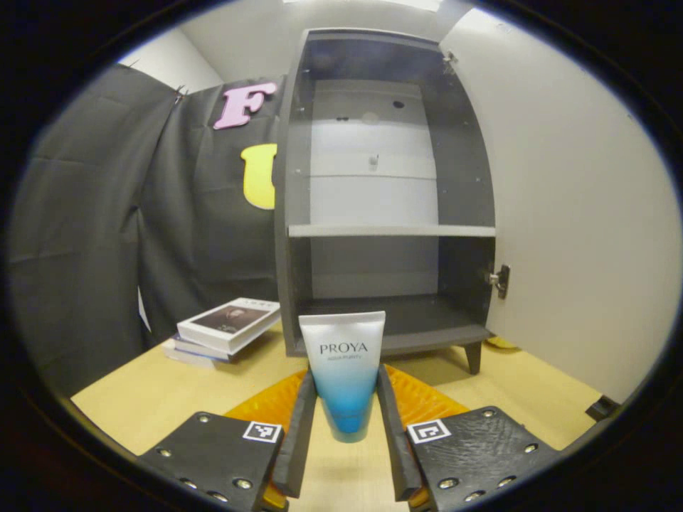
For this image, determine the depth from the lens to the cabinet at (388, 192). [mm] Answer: 609 mm
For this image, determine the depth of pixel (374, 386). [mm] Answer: 126 mm
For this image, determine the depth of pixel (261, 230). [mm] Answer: 830 mm
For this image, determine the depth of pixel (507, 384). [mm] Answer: 304 mm
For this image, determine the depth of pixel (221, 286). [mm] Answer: 841 mm
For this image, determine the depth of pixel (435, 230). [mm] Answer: 315 mm
